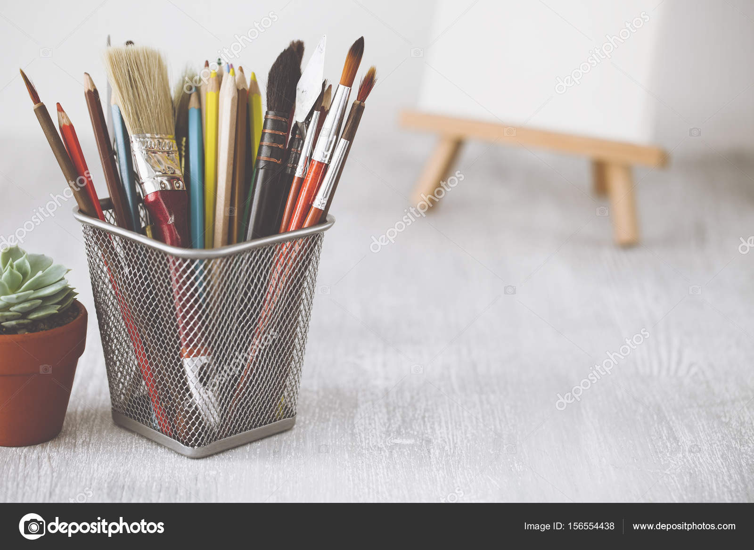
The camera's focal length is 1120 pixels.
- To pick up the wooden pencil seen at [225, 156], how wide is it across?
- ~6 mm
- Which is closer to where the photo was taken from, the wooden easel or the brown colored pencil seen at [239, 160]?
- The brown colored pencil
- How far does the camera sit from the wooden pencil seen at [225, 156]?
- ~487 mm
